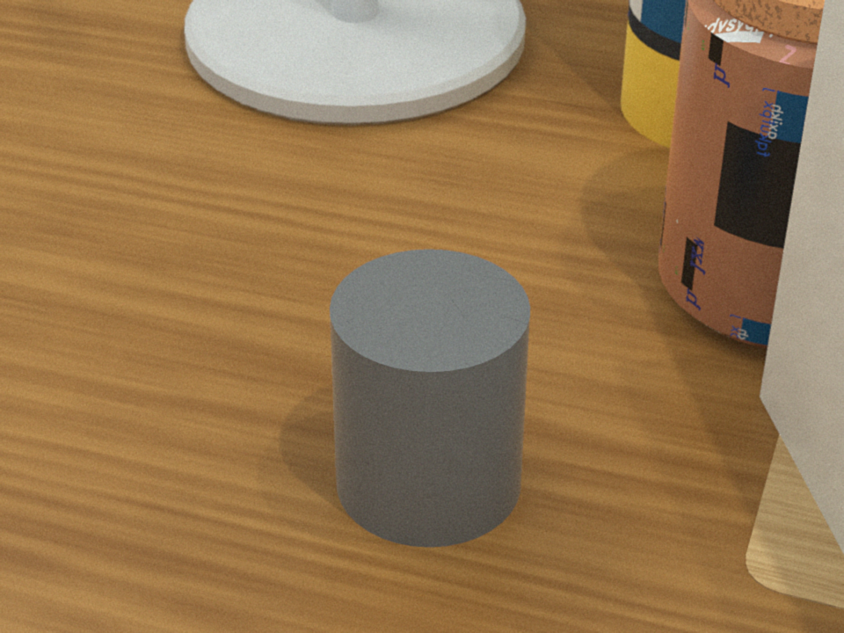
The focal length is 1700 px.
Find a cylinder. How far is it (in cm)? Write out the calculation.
Position in the image: (429, 395)
Endpoints: (429, 249), (429, 547)
Size in pixels = 547 - 249 = 298 px
True size ≈ 9.0 cm
Depth = focal length × true size / size in pixels = 1700 × 9.0 / 298 = 51.3 cm
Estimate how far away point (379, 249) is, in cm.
63.4
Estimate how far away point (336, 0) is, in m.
0.74
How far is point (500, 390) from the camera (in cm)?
48.5
